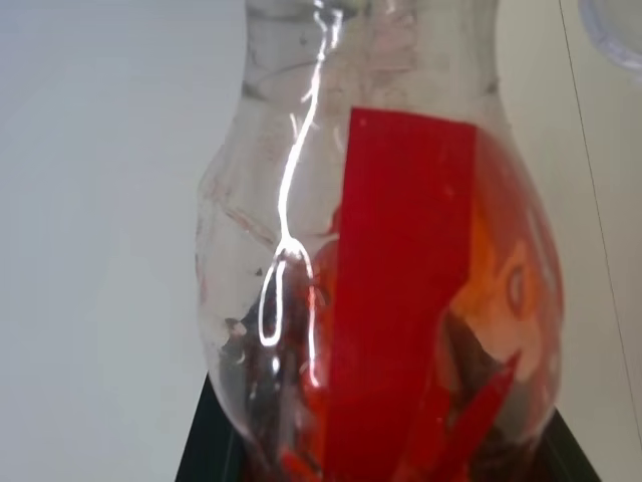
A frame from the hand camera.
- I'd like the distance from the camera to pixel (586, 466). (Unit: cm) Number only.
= 6.5
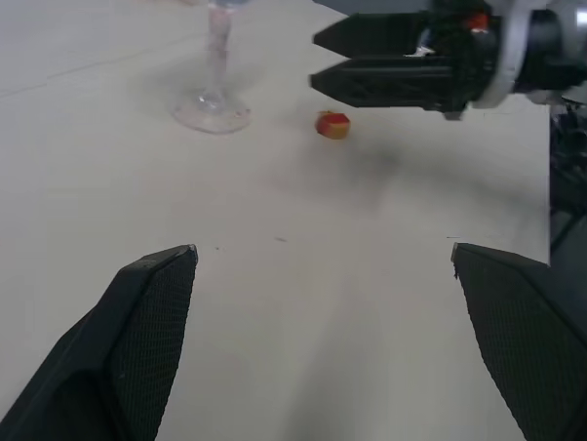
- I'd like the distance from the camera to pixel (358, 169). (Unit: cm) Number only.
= 30.4
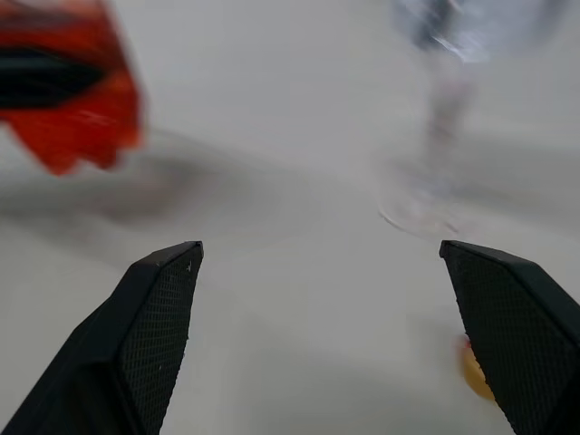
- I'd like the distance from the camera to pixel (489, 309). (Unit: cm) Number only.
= 8.0
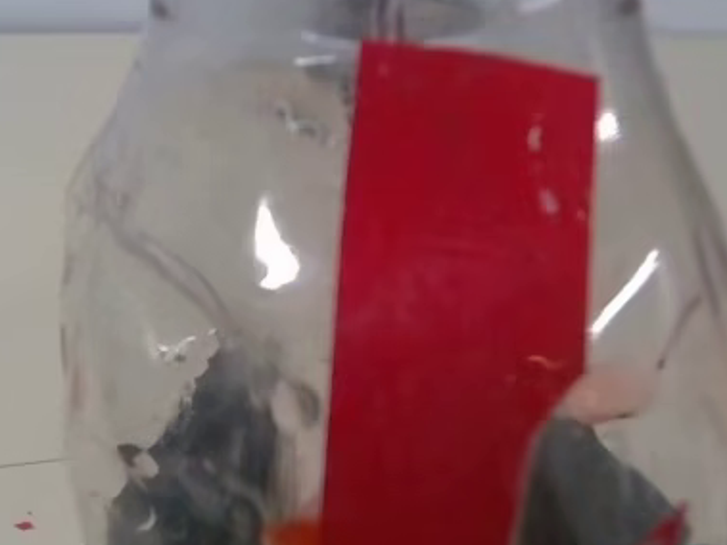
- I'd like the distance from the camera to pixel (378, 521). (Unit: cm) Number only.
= 6.6
